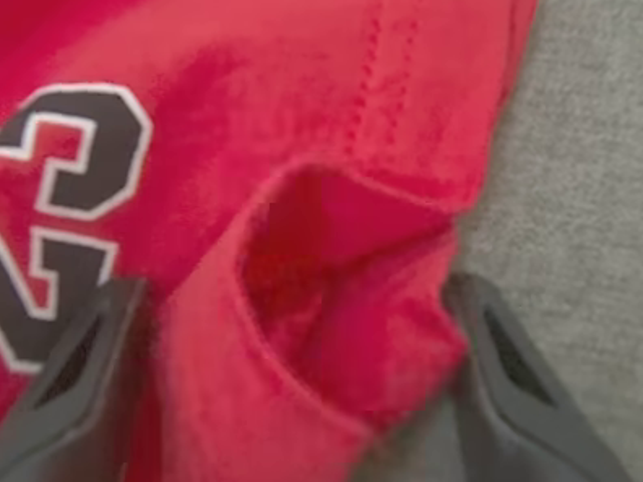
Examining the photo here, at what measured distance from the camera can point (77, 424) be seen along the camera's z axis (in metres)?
0.080

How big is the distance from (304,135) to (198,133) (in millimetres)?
14

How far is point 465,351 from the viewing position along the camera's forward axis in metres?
0.089

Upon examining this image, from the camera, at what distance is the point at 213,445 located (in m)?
0.084

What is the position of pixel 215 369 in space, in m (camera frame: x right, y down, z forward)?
(-0.012, 0.014, 0.086)

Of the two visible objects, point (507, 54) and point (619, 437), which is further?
point (507, 54)

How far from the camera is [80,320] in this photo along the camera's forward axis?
9.4 cm

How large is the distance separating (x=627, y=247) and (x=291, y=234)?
1.51 inches

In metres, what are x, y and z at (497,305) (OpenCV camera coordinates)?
(0.020, 0.007, 0.090)

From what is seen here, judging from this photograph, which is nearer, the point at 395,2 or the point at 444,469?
the point at 444,469

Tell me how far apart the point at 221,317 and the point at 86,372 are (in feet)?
0.052

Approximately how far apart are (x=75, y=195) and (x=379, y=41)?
4.4 cm

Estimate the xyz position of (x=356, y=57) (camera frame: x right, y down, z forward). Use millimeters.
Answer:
(5, -24, 108)

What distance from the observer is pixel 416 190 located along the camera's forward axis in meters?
0.103

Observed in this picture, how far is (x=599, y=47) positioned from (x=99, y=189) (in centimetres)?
6.6

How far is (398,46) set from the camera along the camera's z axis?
0.356 ft

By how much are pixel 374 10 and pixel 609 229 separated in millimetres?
44

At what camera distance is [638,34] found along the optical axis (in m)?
0.103

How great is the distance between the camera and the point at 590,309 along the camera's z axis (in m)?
0.087

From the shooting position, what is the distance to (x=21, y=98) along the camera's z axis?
0.119 m
